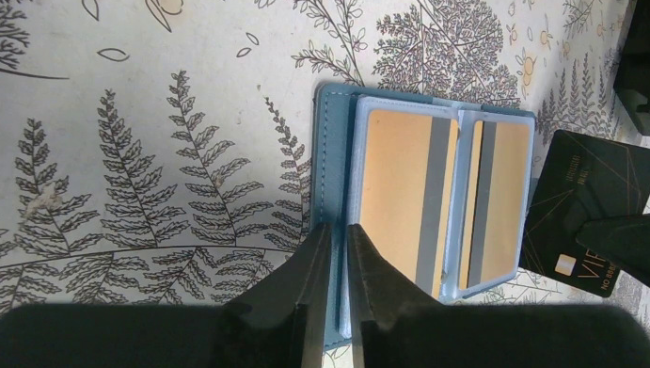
Input: Distance of the spot at pixel 595,288 from the lens (millimeters)? A rough figure will do. Reply in plain English.
Output: 218mm, roughly.
Input: How far into the scene is the spot at pixel 502,92, counting from the camera (millimeters)? A rough figure will do. Reply in plain English.
Output: The camera is 217mm from the spot at pixel 502,92.
Input: Quick one: the spot at pixel 64,199 or the spot at pixel 404,213, which is farther out from the camera? Reply in plain English.
Output: The spot at pixel 404,213, it's more distant.
Input: How far off is the spot at pixel 354,23 from whoever took this picture (millimeters)? A rough figure will do. Reply in plain English.
Output: Roughly 150mm.
Input: Which is more close to camera, the spot at pixel 68,40 or the spot at pixel 366,17? Reply in plain English.
Output: The spot at pixel 68,40 is closest.
